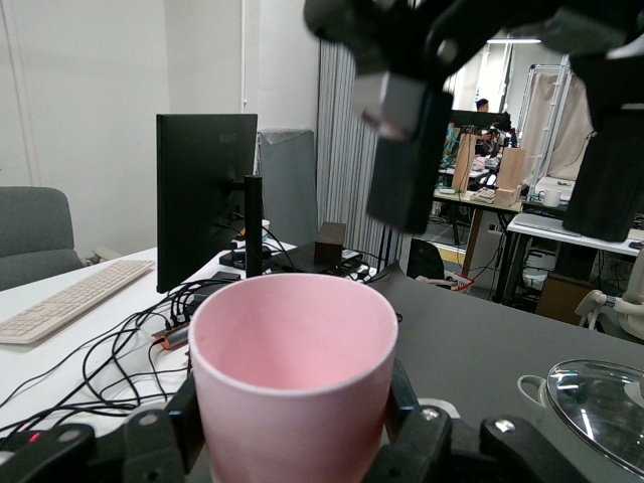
Operator: I'd like the distance from the camera to the surface at <374, 276>.
Robot: 1186 mm
Operator: Which has the lower depth value, the surface at <319, 334> or the surface at <223, 178>?
Robot: the surface at <319, 334>
Operator: Between the surface at <138, 458> and the surface at <129, 72>, which is nearer the lens?
Robot: the surface at <138, 458>
